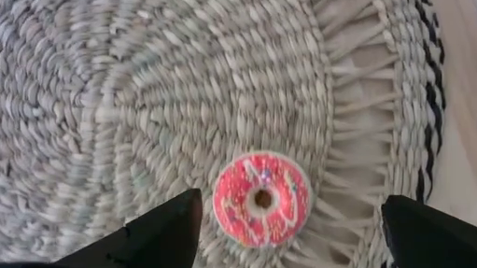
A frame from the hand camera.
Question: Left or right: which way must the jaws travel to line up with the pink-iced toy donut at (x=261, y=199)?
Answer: That's left.

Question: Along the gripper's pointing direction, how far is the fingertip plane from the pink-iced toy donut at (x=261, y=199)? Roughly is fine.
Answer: Estimated 0.03 metres.

